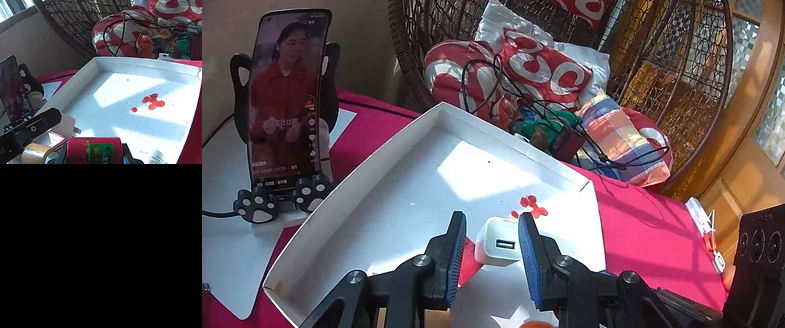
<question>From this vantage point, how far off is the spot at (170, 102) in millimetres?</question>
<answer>222 mm</answer>
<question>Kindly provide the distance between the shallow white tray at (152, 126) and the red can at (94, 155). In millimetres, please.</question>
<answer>135 mm</answer>
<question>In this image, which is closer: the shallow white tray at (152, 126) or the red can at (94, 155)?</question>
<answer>the red can</answer>
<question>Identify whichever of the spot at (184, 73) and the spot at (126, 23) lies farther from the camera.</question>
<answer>the spot at (126, 23)</answer>
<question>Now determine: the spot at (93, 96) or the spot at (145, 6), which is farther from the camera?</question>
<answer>the spot at (145, 6)</answer>
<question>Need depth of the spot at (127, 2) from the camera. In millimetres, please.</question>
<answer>692 mm</answer>
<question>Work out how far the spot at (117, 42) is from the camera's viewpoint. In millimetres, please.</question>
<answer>377 mm</answer>
